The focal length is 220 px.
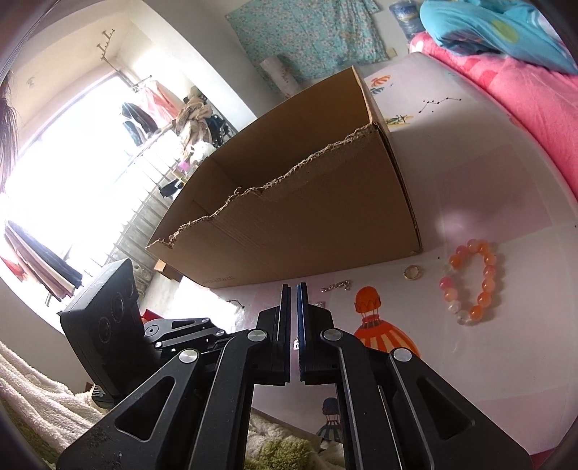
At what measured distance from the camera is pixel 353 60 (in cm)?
138.0

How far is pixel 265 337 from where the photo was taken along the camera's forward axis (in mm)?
78

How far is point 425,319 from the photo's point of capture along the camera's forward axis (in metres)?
0.122

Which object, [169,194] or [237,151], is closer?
[237,151]

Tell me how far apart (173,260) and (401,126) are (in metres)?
0.342

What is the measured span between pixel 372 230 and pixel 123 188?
2.447m

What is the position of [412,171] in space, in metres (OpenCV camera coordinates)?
(0.119, -0.069, 0.199)

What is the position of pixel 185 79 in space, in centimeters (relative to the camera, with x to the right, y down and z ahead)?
(-113.3, -162.8, 163.5)

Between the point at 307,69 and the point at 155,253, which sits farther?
the point at 307,69

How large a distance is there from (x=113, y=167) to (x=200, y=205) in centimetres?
218.9

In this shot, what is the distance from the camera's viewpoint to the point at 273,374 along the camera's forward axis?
0.067 m

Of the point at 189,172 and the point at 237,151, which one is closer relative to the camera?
the point at 237,151

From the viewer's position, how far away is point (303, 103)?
0.865ft

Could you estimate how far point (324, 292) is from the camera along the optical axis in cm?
19.0

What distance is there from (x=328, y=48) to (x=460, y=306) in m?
2.051

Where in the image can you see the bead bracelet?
(471, 284)

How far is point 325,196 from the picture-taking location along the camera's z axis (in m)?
0.122

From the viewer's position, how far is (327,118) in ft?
0.914
